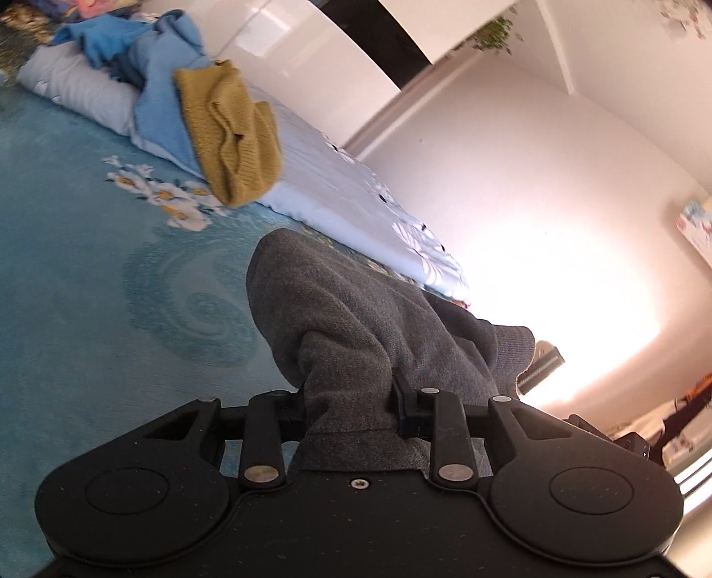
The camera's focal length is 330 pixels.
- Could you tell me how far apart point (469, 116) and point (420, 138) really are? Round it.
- About 0.6m
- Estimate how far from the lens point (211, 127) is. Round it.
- About 0.4m
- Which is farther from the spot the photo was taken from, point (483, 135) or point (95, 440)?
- Point (483, 135)
